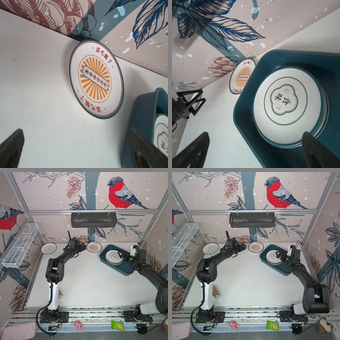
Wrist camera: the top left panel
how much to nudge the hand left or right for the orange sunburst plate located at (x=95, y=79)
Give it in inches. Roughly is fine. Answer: Right 2 in.
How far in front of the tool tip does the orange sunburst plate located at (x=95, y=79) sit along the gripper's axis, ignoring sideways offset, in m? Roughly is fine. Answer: ~0.17 m.
